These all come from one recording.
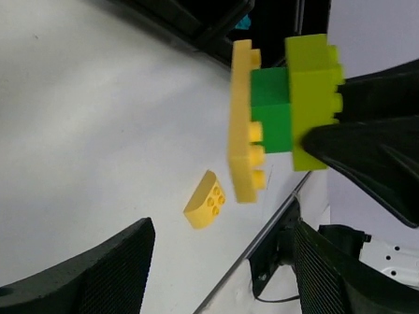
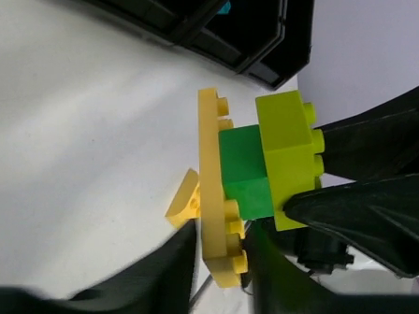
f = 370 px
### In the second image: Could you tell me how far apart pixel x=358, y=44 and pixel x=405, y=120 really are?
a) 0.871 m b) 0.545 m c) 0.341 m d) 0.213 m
b)

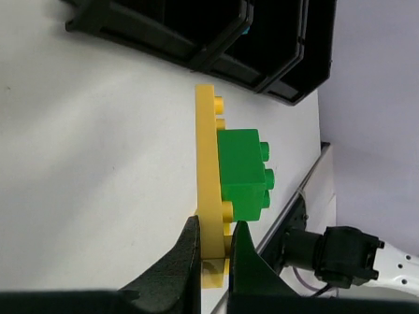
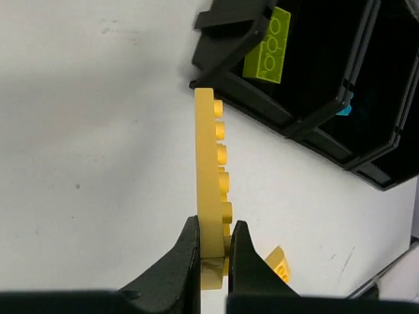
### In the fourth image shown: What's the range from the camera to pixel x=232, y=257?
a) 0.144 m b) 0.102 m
b)

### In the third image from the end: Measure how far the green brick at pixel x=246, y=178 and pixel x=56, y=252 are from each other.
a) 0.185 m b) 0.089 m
a)

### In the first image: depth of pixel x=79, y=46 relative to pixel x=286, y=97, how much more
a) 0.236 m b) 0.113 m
b)

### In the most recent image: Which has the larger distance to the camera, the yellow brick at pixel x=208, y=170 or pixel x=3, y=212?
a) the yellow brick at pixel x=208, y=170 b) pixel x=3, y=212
b)

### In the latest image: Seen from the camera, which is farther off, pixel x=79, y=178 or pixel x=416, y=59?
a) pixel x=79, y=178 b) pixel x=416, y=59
b)

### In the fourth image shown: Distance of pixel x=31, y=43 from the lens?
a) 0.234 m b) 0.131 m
a)

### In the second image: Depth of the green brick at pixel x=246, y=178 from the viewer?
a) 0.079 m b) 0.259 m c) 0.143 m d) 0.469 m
c)

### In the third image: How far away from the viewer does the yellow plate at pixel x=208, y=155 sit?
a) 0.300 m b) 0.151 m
b)

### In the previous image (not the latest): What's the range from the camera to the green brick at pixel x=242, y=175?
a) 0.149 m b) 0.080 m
a)

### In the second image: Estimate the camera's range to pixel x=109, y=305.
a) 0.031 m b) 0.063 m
b)

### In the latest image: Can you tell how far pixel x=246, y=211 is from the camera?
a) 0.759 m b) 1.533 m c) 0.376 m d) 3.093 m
c)

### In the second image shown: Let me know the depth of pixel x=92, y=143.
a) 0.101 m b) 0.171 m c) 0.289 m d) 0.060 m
c)

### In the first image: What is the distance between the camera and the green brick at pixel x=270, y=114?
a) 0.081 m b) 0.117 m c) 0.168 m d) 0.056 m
c)

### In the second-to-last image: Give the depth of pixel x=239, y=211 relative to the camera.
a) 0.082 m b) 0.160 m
b)

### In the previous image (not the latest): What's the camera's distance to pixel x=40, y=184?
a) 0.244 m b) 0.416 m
a)

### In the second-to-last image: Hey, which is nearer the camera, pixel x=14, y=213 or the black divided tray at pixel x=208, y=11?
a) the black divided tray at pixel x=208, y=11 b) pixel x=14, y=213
b)

